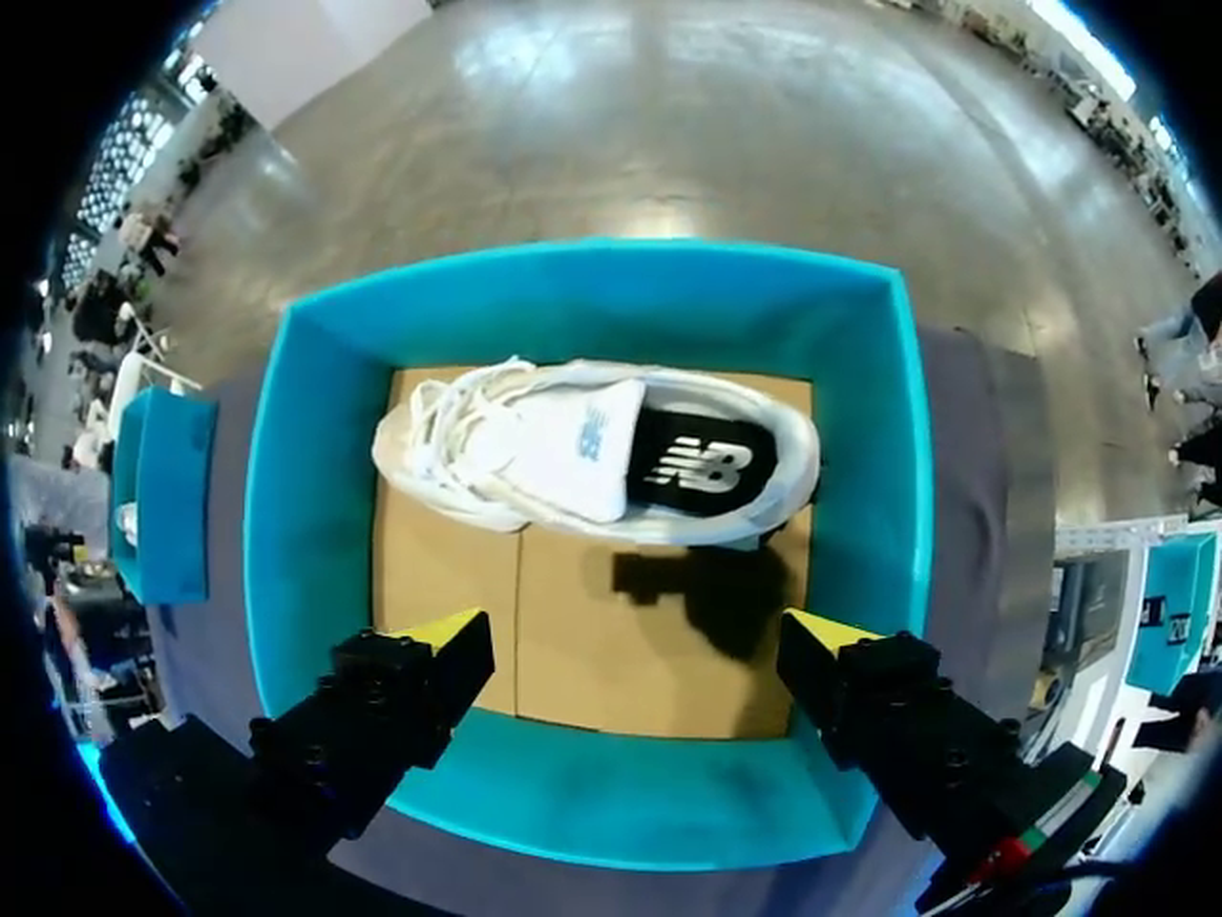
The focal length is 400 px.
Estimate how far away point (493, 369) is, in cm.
19.3
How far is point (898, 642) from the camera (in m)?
0.07
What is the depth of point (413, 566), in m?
0.28
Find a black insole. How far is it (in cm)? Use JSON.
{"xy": [697, 467], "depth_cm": 23.2}
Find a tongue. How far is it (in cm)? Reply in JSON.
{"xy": [569, 430], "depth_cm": 17.6}
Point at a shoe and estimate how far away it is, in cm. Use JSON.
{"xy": [604, 449], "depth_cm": 16.8}
